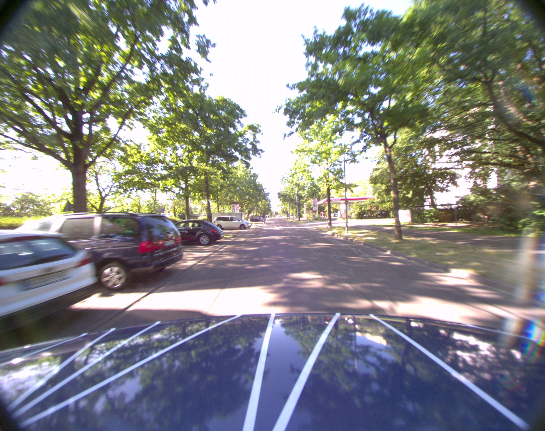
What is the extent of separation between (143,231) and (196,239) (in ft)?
22.2

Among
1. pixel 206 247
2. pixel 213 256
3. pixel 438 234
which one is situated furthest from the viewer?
pixel 438 234

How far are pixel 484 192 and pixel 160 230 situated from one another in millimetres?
20769

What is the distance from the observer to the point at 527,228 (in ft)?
33.0

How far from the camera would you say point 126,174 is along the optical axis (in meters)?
15.4

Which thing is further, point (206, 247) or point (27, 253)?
point (206, 247)

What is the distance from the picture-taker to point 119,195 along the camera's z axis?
827 inches

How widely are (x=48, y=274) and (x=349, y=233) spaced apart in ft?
48.2

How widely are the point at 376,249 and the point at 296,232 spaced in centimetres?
1019

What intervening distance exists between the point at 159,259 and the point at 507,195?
61.9ft

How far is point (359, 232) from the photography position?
47.5 ft

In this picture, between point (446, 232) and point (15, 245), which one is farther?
point (446, 232)

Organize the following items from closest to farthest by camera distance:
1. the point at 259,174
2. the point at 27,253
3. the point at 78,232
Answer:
the point at 27,253 → the point at 78,232 → the point at 259,174

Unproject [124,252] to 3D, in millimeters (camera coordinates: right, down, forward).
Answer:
(-3245, 744, 4158)

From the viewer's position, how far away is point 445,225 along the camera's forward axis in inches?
727

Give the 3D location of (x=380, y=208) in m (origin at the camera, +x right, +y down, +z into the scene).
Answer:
(20.78, -1.72, 37.06)

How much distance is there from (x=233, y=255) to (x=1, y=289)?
6.42 m

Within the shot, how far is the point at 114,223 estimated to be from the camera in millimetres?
4372

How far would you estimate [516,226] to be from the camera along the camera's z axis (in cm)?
1166

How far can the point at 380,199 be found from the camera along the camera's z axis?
24.7 metres

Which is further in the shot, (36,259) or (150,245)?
(150,245)

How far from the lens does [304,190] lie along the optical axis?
1807 inches

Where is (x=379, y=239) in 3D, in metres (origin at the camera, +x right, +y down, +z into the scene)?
(5.97, 1.21, 10.79)
